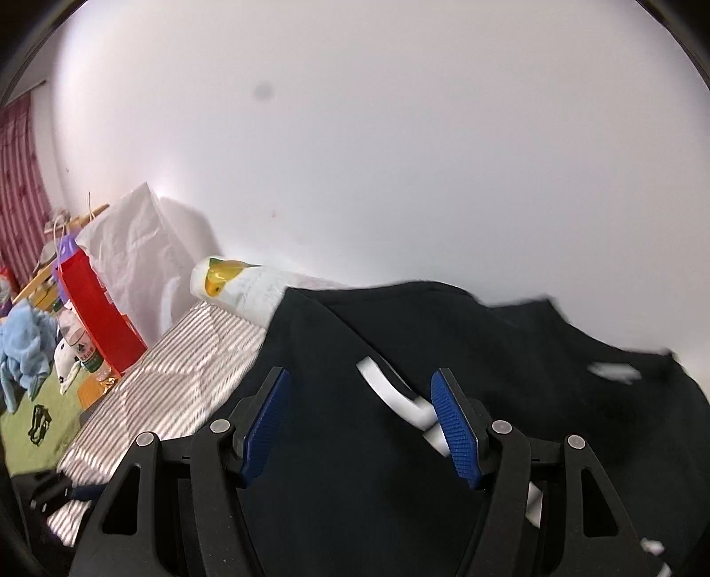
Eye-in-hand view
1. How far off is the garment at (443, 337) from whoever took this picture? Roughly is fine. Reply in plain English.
Around 18 cm.
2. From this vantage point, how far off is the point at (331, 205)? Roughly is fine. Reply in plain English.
Depth: 20 cm.
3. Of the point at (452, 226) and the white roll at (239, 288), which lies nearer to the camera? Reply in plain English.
That would be the point at (452, 226).
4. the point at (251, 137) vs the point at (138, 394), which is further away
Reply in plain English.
My answer is the point at (138, 394).
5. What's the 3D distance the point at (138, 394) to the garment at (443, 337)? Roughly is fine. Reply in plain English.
Best guess: 32 cm.
